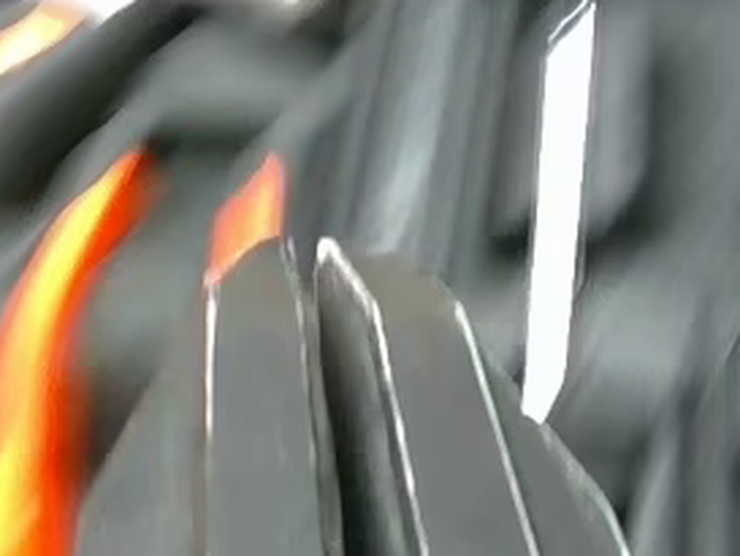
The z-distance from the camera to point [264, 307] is 77 mm.
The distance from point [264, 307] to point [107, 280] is 107 mm.
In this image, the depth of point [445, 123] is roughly 174 mm.
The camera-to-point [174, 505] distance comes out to 62 mm.
